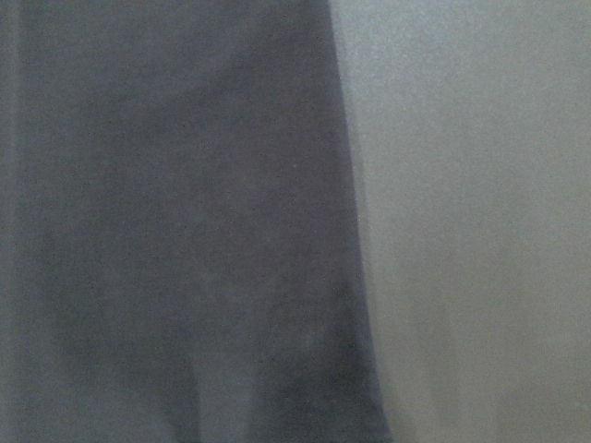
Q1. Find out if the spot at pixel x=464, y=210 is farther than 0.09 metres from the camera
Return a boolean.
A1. true

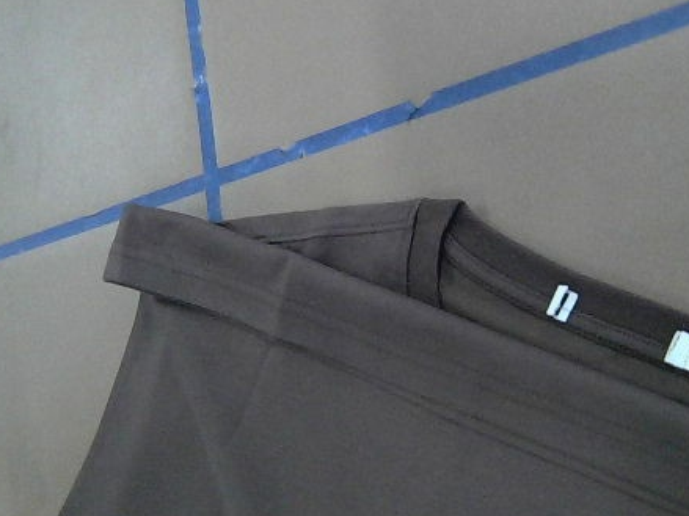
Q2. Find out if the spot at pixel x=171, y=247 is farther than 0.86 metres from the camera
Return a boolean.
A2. false

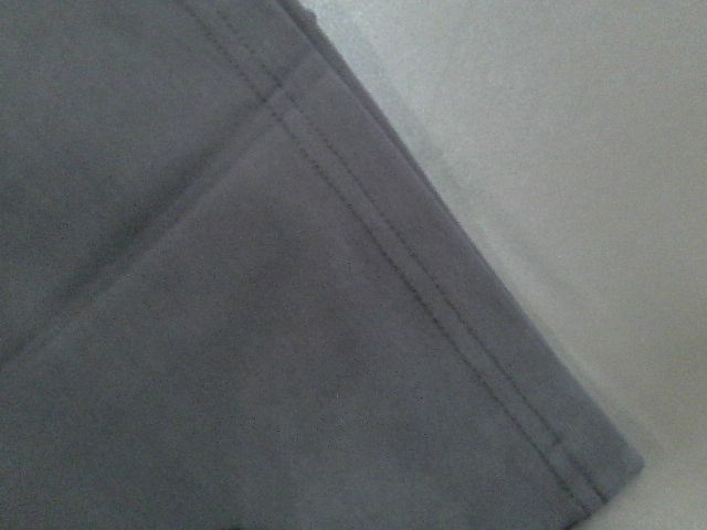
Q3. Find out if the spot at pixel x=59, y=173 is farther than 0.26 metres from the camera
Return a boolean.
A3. false

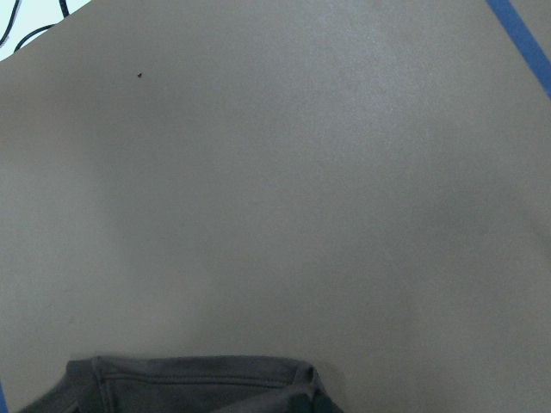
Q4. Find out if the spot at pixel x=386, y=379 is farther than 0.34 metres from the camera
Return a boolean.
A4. false

